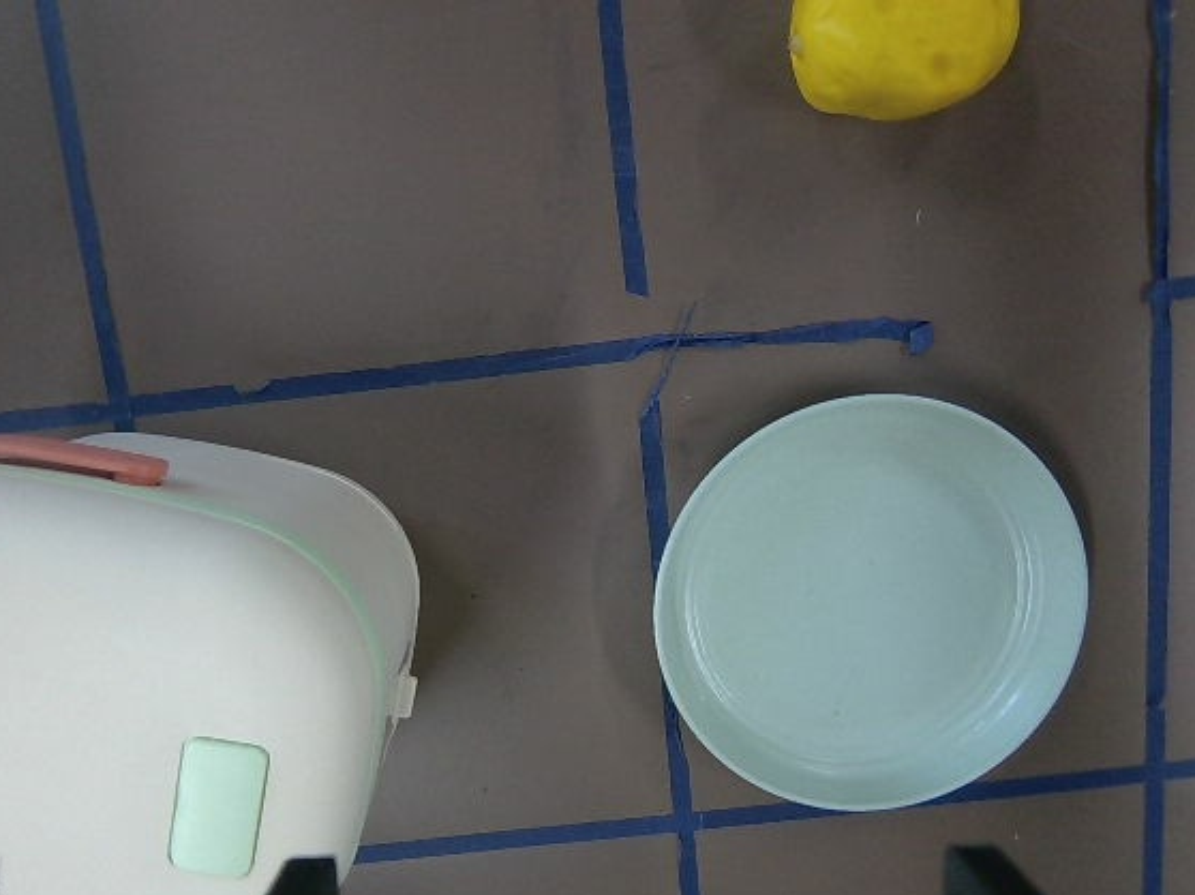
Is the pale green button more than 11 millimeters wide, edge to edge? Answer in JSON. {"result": true}
